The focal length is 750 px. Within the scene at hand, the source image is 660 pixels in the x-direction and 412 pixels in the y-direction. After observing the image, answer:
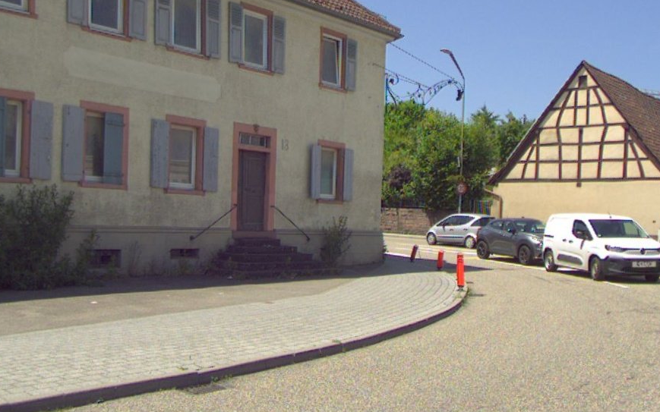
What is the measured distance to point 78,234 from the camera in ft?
49.8

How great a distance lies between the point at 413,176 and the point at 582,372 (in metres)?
35.9

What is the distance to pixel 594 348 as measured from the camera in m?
9.81

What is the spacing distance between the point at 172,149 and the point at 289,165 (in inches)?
158

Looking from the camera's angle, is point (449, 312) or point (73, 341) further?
point (449, 312)

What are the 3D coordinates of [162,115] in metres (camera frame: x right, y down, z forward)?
(-3.88, -2.02, 17.09)

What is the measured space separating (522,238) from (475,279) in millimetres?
8478

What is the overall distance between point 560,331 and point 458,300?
366 cm

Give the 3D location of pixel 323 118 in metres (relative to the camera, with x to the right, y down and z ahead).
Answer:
(-0.23, -2.42, 21.90)

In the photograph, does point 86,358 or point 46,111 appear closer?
point 86,358

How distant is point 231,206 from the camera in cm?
1892

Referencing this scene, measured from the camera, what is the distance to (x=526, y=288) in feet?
56.8

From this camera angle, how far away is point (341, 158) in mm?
22477

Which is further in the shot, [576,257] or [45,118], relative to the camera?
[576,257]

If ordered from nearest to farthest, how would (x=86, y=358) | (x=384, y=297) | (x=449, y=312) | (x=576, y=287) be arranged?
(x=86, y=358) < (x=449, y=312) < (x=384, y=297) < (x=576, y=287)

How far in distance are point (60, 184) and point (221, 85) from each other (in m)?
5.24

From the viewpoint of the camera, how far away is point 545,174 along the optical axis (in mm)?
39158

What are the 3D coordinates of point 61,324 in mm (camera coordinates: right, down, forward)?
(-3510, 1479, 9379)

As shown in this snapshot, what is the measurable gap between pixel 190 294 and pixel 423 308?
13.2ft

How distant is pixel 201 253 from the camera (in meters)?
18.0

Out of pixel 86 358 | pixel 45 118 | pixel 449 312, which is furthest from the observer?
pixel 45 118

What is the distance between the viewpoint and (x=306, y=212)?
838 inches

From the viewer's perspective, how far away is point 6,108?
14124mm
